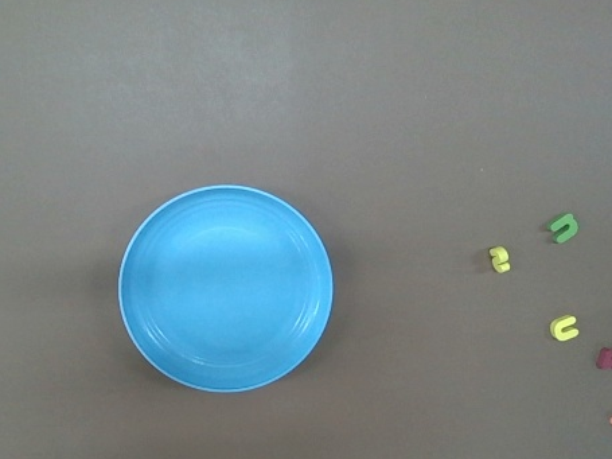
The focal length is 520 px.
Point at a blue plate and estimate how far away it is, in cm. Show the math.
Position in the image: (225, 277)
Edges: (119, 288), (331, 288)
Apparent size = 331 − 119 = 212 px
Physical size ≈ 19.5 cm
Distance = focal length × physical size / apparent size = 520 × 19.5 / 212 = 47.8 cm
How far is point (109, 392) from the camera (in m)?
0.522
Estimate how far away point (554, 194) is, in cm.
49.8
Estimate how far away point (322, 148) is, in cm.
47.4
